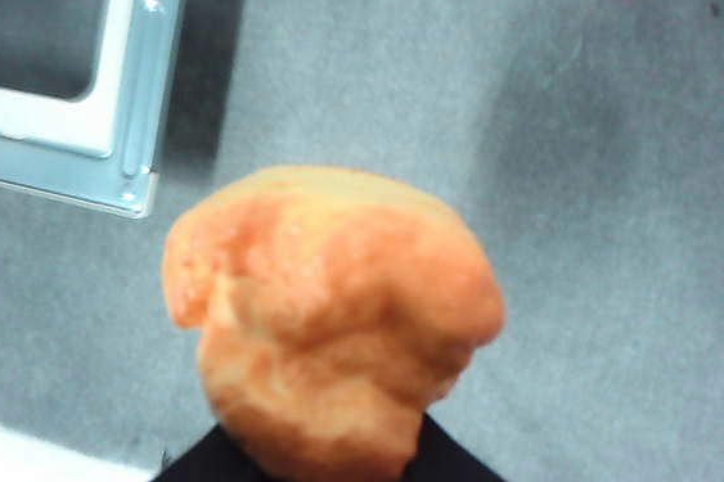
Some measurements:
To pick up the golden-orange bread, how wide is it across? Round it. Close to 5cm.
How far does the golden-orange bread lie from the point of view of this shot? Round it. I'd estimate 7cm.
